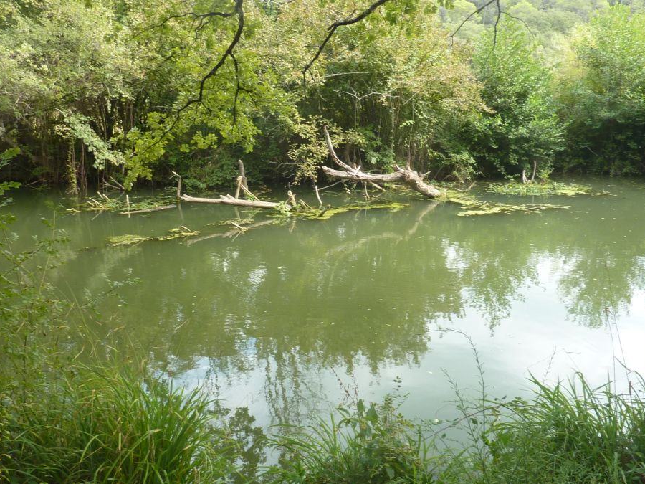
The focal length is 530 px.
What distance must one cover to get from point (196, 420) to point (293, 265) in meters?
4.76

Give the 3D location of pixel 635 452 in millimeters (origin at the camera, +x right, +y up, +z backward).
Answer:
(1272, -855, -2190)

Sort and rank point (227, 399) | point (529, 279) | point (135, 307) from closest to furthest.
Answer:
point (227, 399)
point (135, 307)
point (529, 279)

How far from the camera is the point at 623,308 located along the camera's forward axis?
17.5 ft

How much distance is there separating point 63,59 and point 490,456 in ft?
38.7

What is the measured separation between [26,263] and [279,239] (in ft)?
12.2

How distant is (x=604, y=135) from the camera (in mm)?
16009

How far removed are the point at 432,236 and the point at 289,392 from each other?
561 centimetres

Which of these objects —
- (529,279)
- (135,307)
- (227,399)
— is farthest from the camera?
(529,279)

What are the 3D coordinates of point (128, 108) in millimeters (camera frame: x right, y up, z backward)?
(-4941, 3395, -13279)

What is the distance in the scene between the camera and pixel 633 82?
14.8 meters

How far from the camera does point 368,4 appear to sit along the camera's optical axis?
29.8 feet

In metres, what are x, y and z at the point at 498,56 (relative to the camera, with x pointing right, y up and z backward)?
(4.86, 5.14, -14.76)

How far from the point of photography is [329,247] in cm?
830

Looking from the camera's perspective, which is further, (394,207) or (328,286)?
(394,207)

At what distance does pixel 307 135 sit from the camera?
1244 cm

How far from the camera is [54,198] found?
42.4ft

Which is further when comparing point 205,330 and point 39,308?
point 205,330

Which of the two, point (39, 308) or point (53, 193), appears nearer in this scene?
point (39, 308)

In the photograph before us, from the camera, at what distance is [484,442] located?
2.40 meters

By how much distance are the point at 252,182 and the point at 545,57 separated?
12.2 metres

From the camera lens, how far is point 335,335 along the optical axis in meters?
4.80

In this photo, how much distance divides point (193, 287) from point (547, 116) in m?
12.8
